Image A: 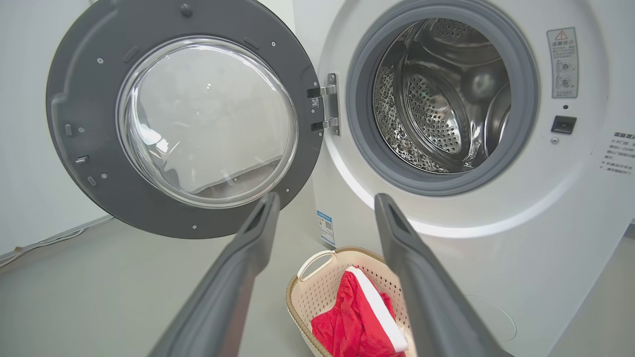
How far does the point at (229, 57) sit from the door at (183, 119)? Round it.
11 cm.
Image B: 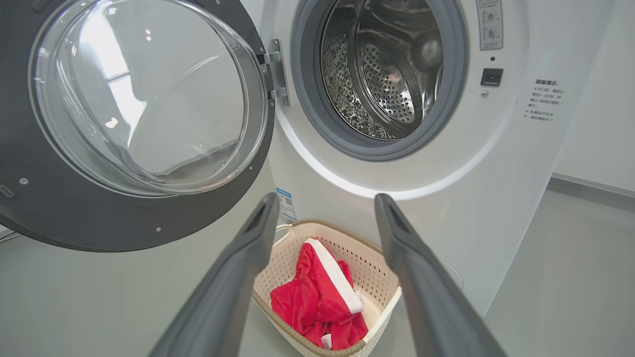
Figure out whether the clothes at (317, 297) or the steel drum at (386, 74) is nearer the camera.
The clothes.
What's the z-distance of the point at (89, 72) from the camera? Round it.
26 cm.
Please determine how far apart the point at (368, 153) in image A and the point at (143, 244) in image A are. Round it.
92 cm.
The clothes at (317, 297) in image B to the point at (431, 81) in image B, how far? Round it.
56 cm.
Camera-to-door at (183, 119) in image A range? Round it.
36 cm.
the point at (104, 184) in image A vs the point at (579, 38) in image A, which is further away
The point at (104, 184) in image A.
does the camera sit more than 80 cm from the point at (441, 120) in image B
No.
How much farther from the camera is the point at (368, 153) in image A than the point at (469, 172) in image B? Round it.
16 cm.
